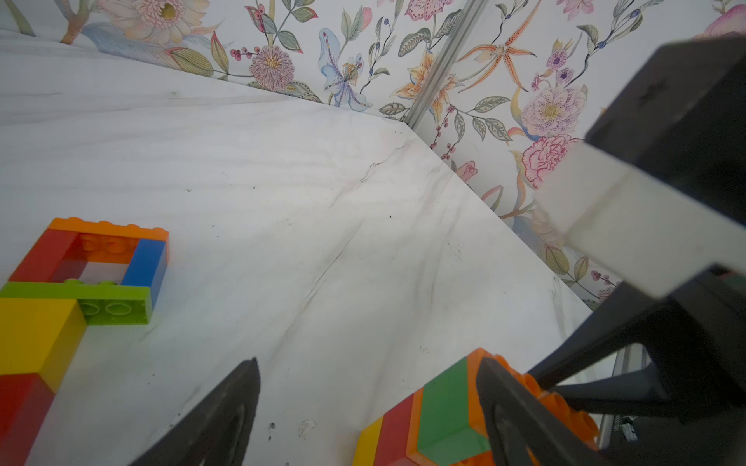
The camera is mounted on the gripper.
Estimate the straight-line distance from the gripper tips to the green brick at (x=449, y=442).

The gap is 53 mm.

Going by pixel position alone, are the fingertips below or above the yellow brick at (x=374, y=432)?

In the image, the fingertips are above the yellow brick at (x=374, y=432).

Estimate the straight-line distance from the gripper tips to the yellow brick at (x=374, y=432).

The gap is 111 mm.

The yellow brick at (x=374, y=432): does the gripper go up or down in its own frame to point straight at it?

Move the gripper down.

